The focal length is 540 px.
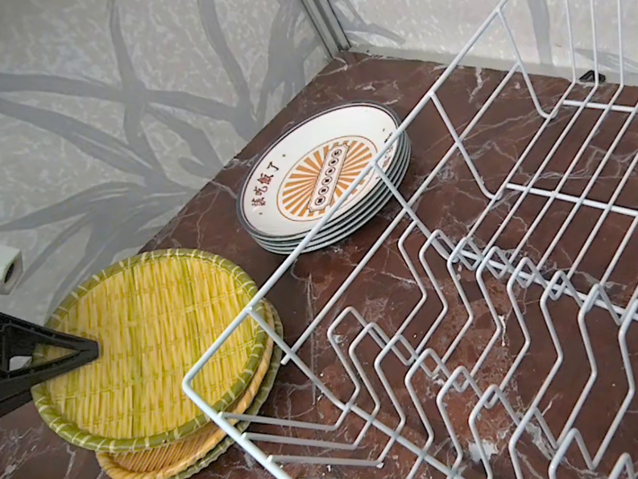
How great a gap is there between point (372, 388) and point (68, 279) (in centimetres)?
52.8

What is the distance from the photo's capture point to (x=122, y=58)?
0.781 m

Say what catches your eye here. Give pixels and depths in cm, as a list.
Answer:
- top yellow plate (159,343): 50.9 cm

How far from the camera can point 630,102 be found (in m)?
0.488

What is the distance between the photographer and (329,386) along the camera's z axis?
0.468 m

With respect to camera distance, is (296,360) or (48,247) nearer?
(296,360)

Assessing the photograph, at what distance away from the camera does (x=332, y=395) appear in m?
0.451

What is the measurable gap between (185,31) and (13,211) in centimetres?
30.1

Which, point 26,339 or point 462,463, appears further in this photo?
point 26,339

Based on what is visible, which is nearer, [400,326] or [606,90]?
[400,326]

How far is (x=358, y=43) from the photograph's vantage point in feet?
2.927

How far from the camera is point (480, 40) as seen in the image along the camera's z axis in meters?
0.676

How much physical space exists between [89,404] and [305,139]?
0.348 metres

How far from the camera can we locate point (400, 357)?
0.444 meters

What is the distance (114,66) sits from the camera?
0.777m

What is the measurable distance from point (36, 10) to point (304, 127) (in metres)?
0.323

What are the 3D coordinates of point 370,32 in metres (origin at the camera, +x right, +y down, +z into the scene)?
(0.088, -0.300, 0.852)

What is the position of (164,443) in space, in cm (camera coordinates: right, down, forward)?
(-11.1, 14.8, 45.9)
